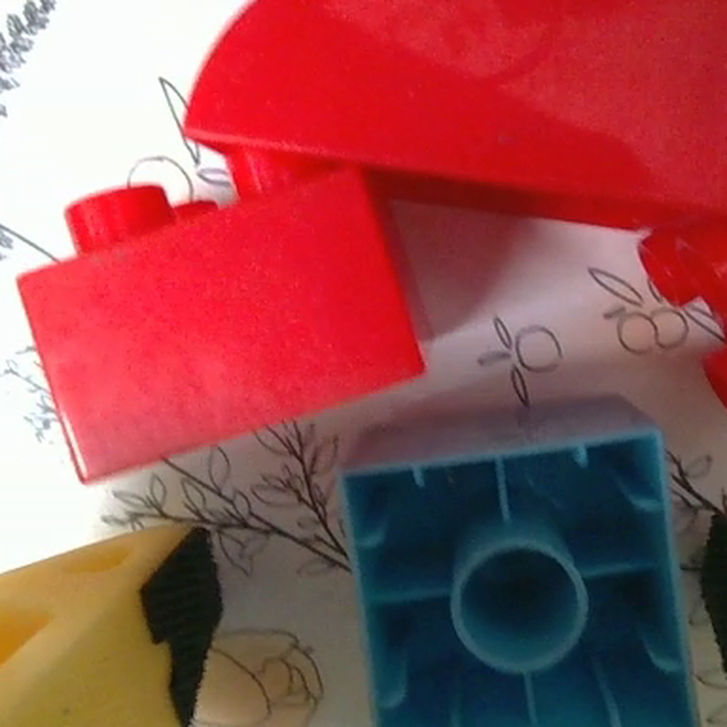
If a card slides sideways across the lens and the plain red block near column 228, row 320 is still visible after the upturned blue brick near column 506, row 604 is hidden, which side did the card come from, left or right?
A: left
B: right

B

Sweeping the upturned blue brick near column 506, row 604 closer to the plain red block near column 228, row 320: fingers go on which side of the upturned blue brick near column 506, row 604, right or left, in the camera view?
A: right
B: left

A

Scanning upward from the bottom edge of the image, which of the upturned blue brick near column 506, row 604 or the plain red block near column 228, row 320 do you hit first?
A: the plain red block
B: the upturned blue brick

B

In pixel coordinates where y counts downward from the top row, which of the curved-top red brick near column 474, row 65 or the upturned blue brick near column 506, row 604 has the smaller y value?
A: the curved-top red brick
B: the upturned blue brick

A

